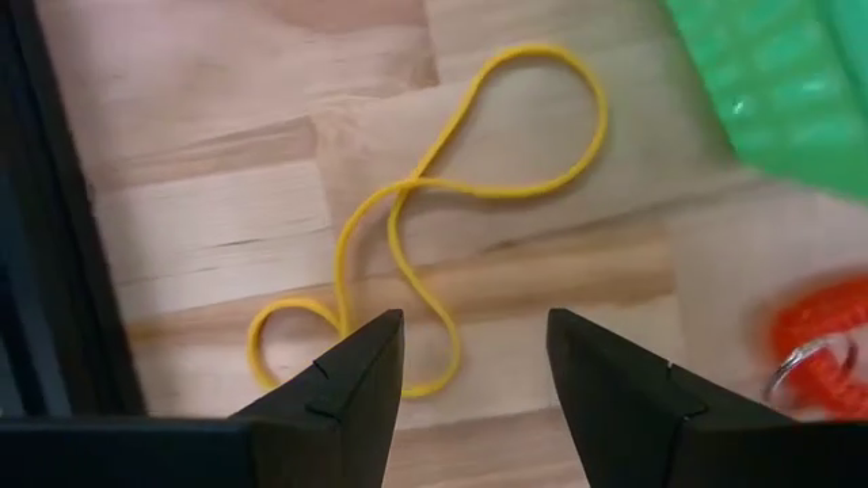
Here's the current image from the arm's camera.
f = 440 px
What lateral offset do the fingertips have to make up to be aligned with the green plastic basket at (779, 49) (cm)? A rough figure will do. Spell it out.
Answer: right by five centimetres
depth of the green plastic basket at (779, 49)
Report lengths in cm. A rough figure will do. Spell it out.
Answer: seven centimetres
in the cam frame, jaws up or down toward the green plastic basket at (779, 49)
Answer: up
